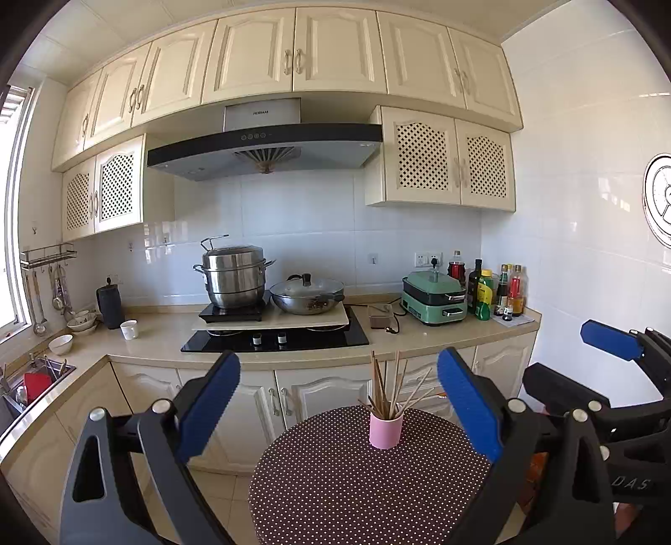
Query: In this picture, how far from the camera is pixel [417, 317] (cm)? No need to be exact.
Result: 109 centimeters.
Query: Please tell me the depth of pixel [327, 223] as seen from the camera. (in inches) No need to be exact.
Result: 52 inches.
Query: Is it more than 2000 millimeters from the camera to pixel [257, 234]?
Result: No.
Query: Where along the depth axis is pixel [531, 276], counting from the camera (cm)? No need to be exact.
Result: 101 centimeters.
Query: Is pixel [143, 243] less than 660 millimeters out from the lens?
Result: No.
